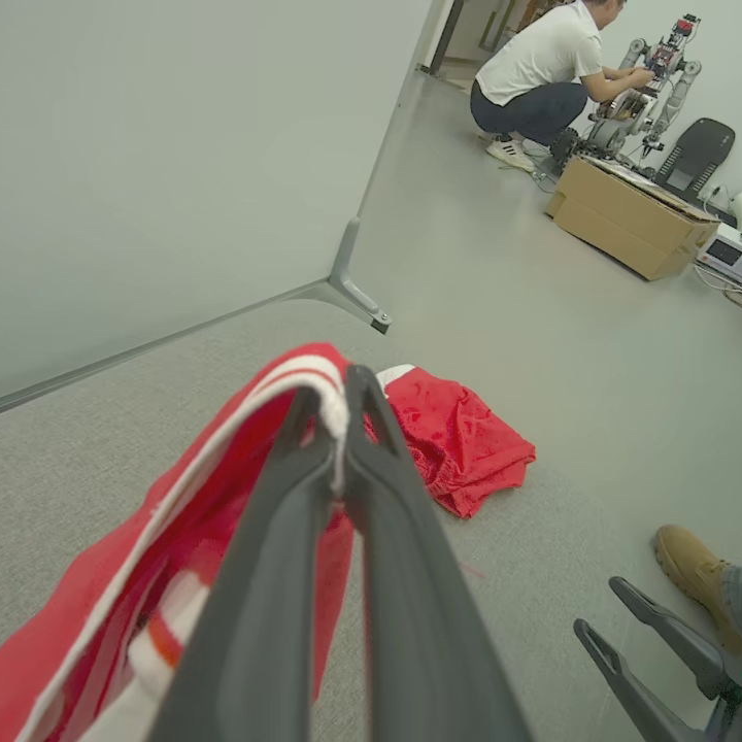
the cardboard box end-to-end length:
2.3 feet
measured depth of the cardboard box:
7.2 feet
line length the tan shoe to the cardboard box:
5.9 feet
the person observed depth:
9.3 feet
